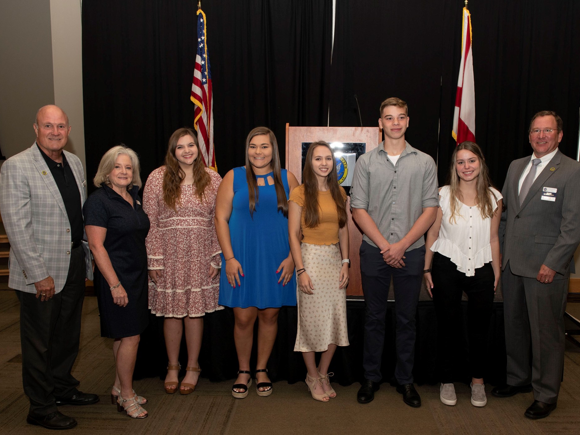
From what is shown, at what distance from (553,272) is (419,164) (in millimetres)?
951

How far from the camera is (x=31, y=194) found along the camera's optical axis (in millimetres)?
2254

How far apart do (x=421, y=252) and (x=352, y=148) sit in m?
1.08

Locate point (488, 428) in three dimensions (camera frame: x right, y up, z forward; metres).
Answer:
(1.12, -1.19, 2.38)

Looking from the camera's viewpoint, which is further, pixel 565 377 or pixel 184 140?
pixel 565 377

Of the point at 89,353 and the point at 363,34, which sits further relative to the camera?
the point at 363,34

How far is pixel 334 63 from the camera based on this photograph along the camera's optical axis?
15.2 feet

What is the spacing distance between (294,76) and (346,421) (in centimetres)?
359

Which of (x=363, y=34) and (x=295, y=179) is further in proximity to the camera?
(x=363, y=34)

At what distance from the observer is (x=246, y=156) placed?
2575 mm

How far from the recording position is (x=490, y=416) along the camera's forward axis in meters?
2.51

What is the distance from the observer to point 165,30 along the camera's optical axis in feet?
15.5

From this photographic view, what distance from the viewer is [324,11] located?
4.60 meters

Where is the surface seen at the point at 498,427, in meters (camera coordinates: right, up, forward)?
(1.19, -1.19, 2.40)

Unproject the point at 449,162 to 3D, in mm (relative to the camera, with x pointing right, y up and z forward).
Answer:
(1799, 615, 4750)

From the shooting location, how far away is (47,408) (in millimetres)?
2385

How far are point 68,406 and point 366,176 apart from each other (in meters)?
2.36

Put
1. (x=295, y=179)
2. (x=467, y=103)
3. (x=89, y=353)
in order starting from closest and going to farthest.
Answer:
(x=295, y=179)
(x=89, y=353)
(x=467, y=103)

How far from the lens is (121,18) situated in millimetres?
4753

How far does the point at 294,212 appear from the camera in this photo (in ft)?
8.18

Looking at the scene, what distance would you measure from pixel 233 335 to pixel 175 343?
0.41m

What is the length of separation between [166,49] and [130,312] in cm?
346

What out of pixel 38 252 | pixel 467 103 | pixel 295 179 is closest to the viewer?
pixel 38 252
